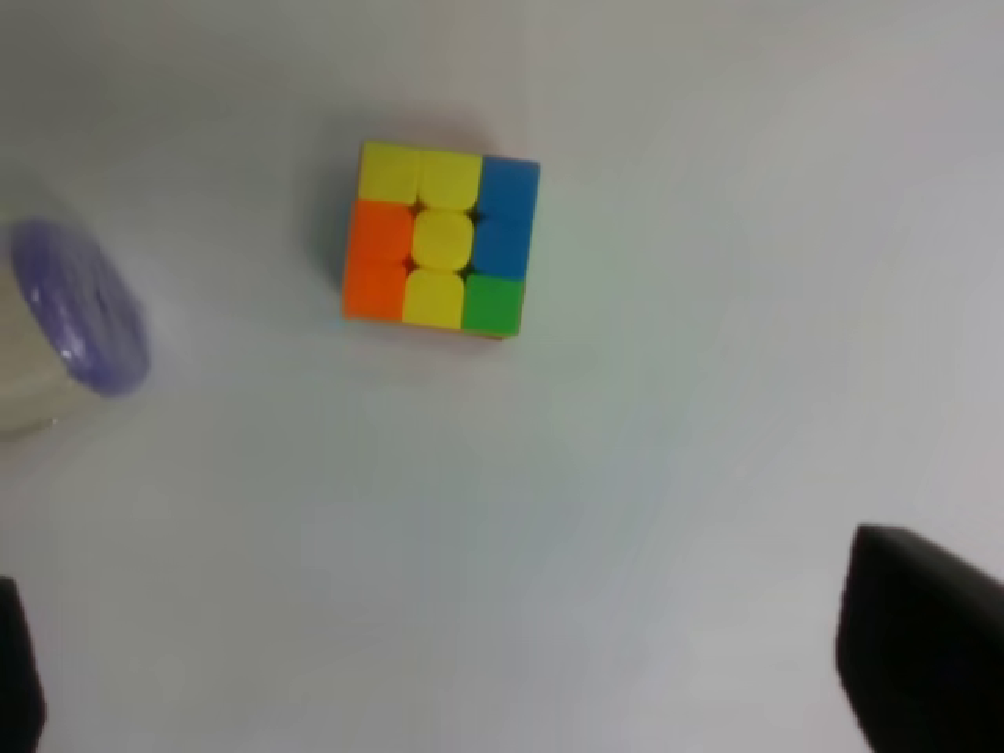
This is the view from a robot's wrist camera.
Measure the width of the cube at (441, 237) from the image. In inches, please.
roughly 2 in

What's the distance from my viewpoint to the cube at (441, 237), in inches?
roughly 12 in

